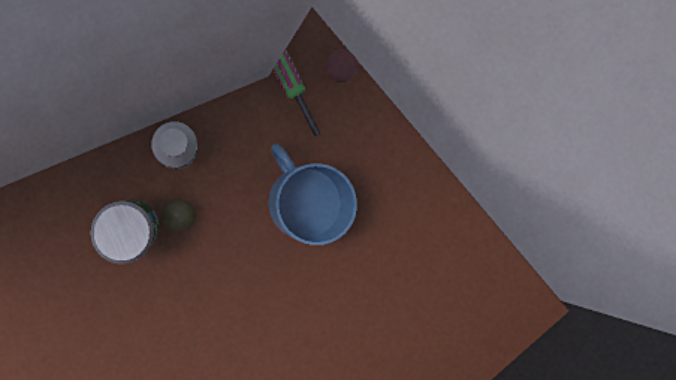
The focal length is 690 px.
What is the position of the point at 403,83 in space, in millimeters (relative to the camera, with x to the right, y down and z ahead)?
(152, -256, 1700)

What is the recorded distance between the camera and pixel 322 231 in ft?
2.83

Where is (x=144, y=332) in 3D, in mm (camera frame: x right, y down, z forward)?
(-234, 175, 824)

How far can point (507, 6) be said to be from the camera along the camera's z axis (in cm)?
175.3

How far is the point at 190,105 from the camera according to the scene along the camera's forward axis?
2.646 feet

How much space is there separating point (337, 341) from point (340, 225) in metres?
0.15

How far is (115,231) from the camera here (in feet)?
2.30

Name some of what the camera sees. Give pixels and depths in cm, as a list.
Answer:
- mug [311,201]: 86.2 cm
- bottle [174,145]: 72.6 cm
- can [124,231]: 70.2 cm
- screwdriver [293,87]: 83.7 cm

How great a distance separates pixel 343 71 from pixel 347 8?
0.89 m

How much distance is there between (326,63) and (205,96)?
0.514ft

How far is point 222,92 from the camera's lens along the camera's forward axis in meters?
0.81

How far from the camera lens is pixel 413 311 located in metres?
0.89

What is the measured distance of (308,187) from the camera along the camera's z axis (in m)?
0.86

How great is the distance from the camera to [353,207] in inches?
31.32

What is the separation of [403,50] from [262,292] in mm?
996
